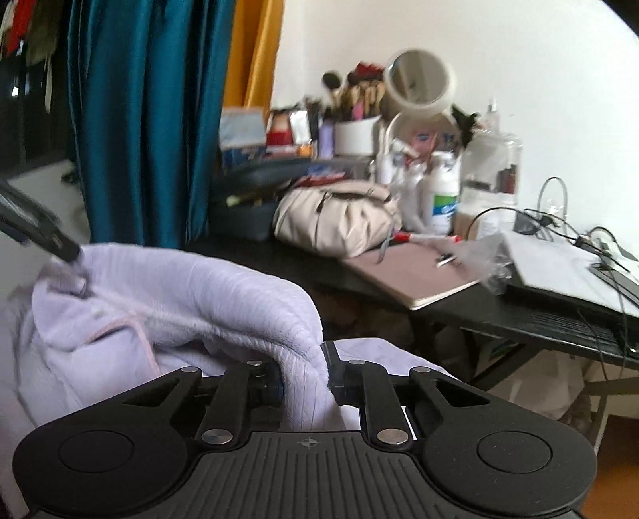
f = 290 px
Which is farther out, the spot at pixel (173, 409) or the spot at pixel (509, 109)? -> The farther one is the spot at pixel (509, 109).
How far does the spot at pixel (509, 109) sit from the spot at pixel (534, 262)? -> Around 530 mm, point to point.
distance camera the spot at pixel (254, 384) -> Close to 88 mm.
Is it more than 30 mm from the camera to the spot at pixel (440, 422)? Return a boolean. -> True
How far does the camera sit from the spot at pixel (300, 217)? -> Its depth is about 511 mm.
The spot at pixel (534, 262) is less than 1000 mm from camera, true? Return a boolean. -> True
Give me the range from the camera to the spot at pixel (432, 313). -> 379 mm.
